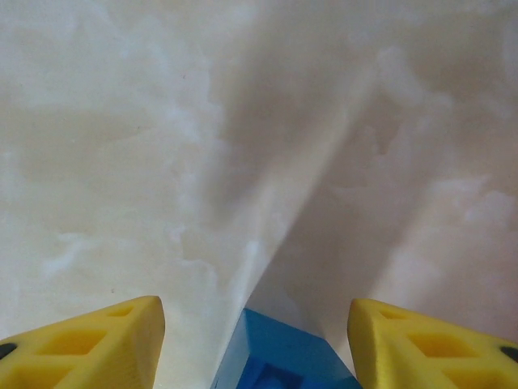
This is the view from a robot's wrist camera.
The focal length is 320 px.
[request] Find the depth of the blue brick seen at (283, 356).
[reply] 78 mm
